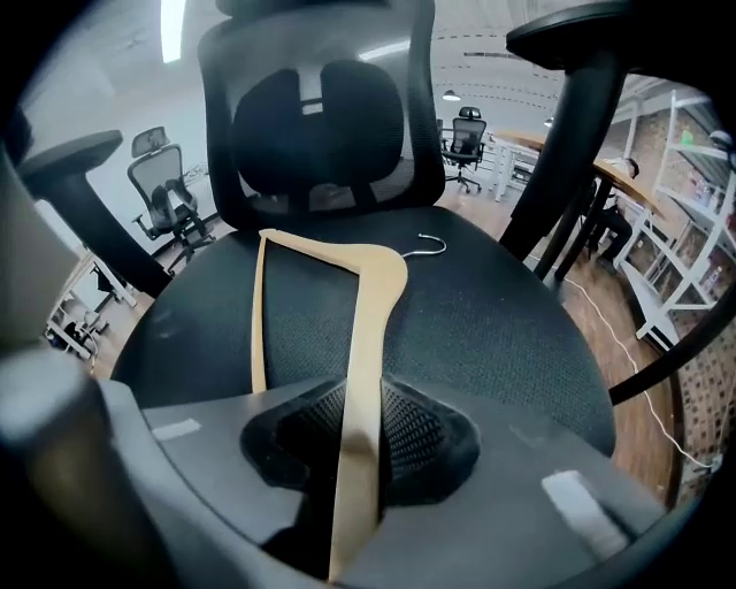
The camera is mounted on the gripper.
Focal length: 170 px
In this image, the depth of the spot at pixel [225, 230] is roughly 174.9 cm.
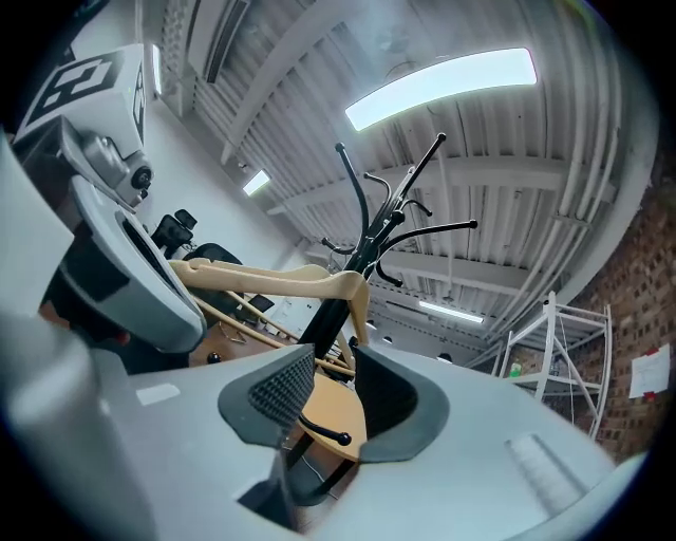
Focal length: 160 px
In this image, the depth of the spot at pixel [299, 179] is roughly 266.8 cm.
